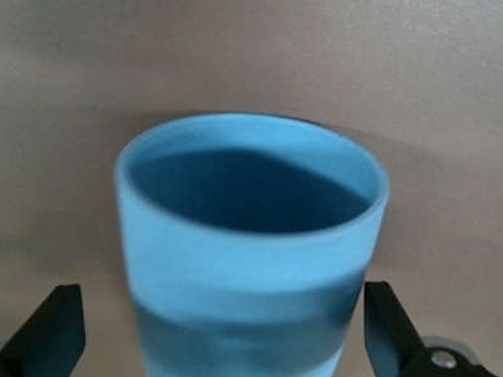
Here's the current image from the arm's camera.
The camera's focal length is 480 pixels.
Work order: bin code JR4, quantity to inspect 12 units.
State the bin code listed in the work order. The bin code listed in the work order is JR4.
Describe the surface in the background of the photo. It is a plain, smooth, greyish-brown surface with a slight sheen.
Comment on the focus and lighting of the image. The image is somewhat soft and grainy, with dim, uneven lighting and visible shadows.
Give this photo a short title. Blue cup between gripper fingers
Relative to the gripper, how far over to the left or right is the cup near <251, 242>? 0.9 cm right
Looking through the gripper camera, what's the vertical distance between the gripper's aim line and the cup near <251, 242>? 3.6 cm up
